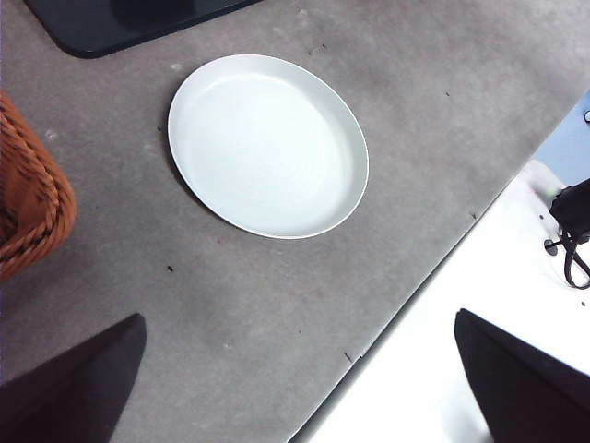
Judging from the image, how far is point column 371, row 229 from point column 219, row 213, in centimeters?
About 14.9 cm
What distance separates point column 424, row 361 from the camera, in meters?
About 0.370 m
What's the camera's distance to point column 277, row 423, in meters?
About 0.306 m
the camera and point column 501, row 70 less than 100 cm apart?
Yes
